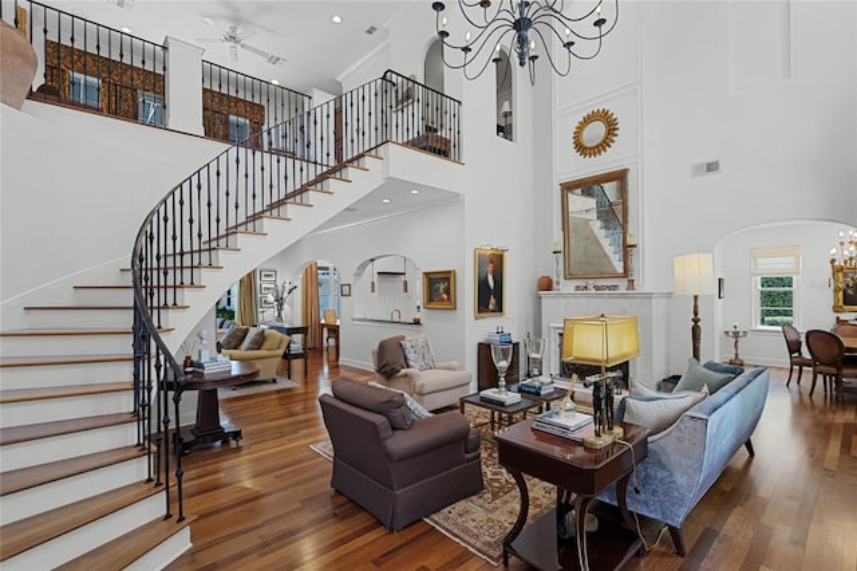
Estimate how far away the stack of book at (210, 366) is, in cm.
413.7
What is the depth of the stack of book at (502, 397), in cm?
384.8
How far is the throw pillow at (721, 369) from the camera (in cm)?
362.0
